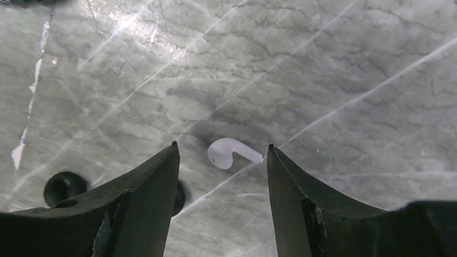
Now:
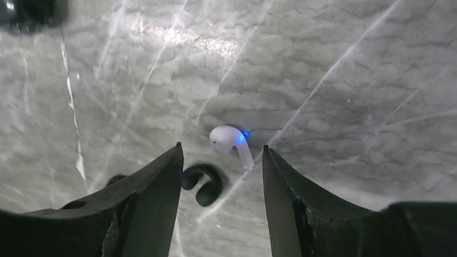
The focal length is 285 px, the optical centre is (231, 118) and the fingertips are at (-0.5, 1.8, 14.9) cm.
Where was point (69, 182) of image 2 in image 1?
out of view
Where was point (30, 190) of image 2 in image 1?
out of view
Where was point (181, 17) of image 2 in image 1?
[197, 43]
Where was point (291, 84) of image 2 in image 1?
[277, 127]
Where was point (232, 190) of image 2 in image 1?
[191, 205]
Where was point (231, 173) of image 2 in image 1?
[196, 190]
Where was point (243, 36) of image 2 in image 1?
[249, 77]
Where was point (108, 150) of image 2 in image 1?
[62, 144]
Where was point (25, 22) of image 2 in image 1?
out of view
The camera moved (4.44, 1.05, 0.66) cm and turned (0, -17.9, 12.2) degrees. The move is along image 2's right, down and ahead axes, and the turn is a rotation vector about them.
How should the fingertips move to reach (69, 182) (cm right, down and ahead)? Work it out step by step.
Same point in image 1: out of view, so can't triangulate
Estimated depth ≈ 22.9 cm
Right of the camera = (x − centre x) × depth ÷ focal length = (69 − 231) × 22.9 ÷ 285 = -13.0 cm
Down from the camera = (y − centre y) × depth ÷ focal length = (182 − 118) × 22.9 ÷ 285 = 5.1 cm
Offset = (right, down, depth) − fingertips = (-13.0, 5.1, 22.9) − (-0.5, 1.8, 14.9) = (-12.5, 3.3, 8.0) cm
Is that point where the fingertips would close? no
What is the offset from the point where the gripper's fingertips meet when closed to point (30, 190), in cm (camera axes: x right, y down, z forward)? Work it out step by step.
Same point in image 1: out of view, so can't triangulate
Estimated depth ≈ 25.5 cm
Right of the camera ≈ -18.3 cm
Down from the camera ≈ 6.5 cm
Offset = (right, down, depth) − fingertips = (-18.3, 6.5, 25.5) − (-0.5, 1.8, 14.9) = (-17.8, 4.7, 10.6) cm
Is that point where the fingertips would close? no
